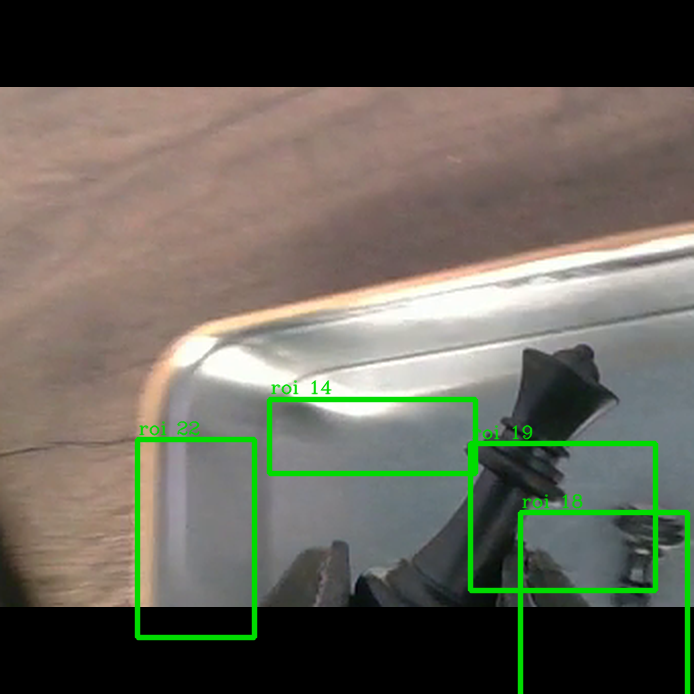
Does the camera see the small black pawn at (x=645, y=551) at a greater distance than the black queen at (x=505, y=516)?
Yes.
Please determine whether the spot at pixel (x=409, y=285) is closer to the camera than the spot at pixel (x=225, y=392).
Yes.
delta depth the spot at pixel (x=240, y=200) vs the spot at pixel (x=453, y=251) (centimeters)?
3.4
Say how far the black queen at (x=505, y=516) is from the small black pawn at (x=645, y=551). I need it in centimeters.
10.4
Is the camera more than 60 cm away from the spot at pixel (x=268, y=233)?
No.
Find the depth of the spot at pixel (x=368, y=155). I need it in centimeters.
23.8
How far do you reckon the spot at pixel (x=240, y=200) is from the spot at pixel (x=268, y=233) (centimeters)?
1.7
